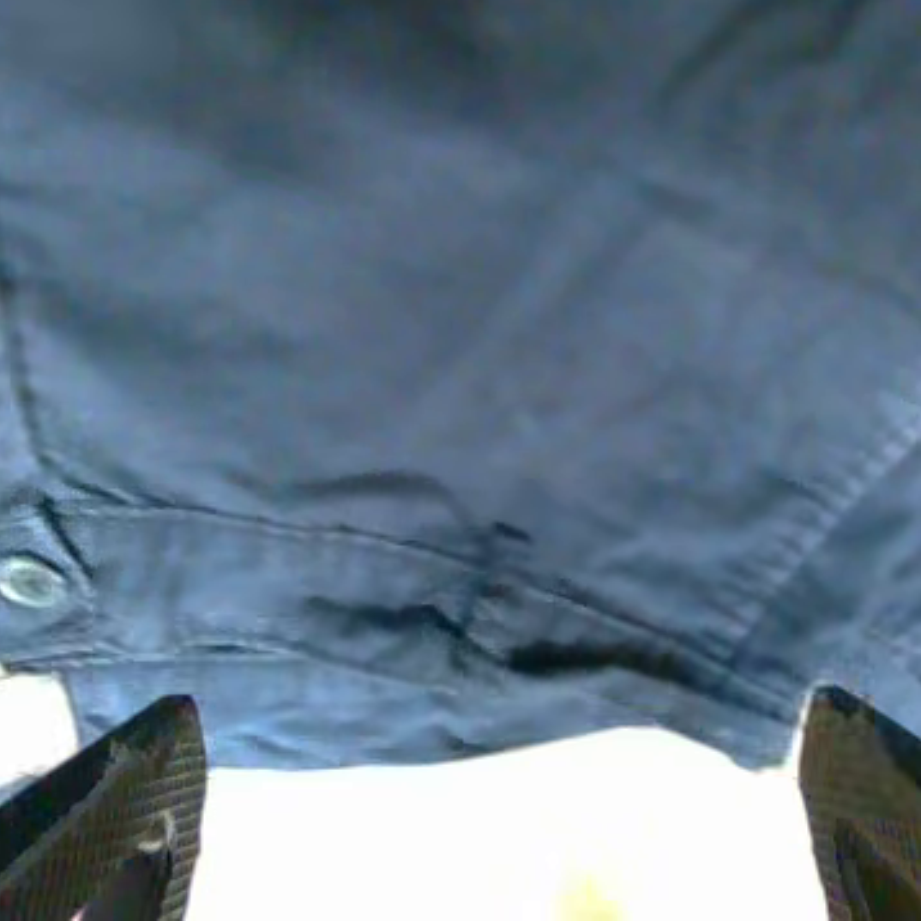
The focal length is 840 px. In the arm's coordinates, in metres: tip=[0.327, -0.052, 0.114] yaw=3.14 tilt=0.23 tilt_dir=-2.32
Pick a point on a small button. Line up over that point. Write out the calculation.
Small button: at (32, 585)
Going straight down, the gripper lands at: (423, 464)
Offset right in the image ≈ -0.100 m
Offset up in the image ≈ -0.029 m
Image right, in the arm's axes = (cos(yaw), sin(yaw)) = (cos(3.14), sin(3.14)) = (-1.000, 0.002)
Image up, in the arm's axes = (-sin(yaw), cos(yaw)) = (-0.002, -1.000)
Move = offset right × image right + offset up × image up = -0.100 × (-1.000, 0.002) + (-0.029) × (-0.002, -1.000) = (0.100, 0.029) m
Target = tip + move = (0.327, -0.052) + (0.100, 0.029) = (0.427, -0.023) m
Length of the move = √(0.100² + 0.029²) = 0.104 m
Lined up before the move (within 0.02 m)? 0.104 ≥ 0.02, so no
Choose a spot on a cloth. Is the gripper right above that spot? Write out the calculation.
Cloth: at (438, 376)
Going straight down, the gripper lands at: (423, 464)
Offset right in the image ≈ 0.004 m
Offset up in the image ≈ 0.023 m
Image right, in the arm's axes = (cos(yaw), sin(yaw)) = (cos(3.14), sin(3.14)) = (-1.000, 0.002)
Image up, in the arm's axes = (-sin(yaw), cos(yaw)) = (-0.002, -1.000)
Move = offset right × image right + offset up × image up = 0.004 × (-1.000, 0.002) + 0.023 × (-0.002, -1.000) = (-0.004, -0.023) m
Target = tip + move = (0.327, -0.052) + (-0.004, -0.023) = (0.323, -0.075) m
Length of the move = √((-0.004)² + (-0.023)²) = 0.023 m
Lined up (within 0.02 m)? 0.023 ≥ 0.02, so no
